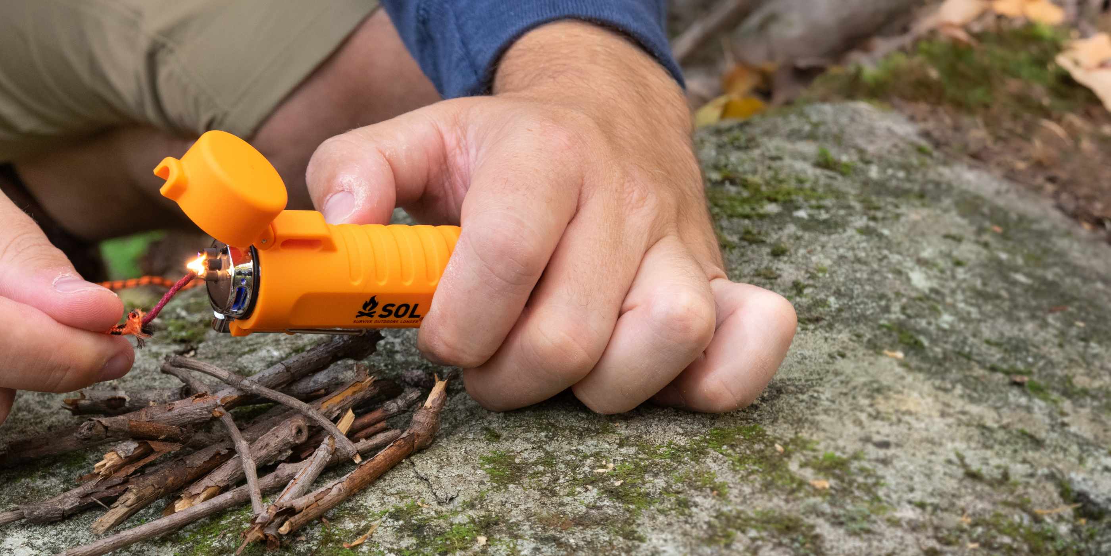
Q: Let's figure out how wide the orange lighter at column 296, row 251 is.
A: ~39 mm
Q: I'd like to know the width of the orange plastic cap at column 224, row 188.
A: ~34 mm
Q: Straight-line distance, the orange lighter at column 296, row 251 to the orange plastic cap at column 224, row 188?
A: ~35 mm
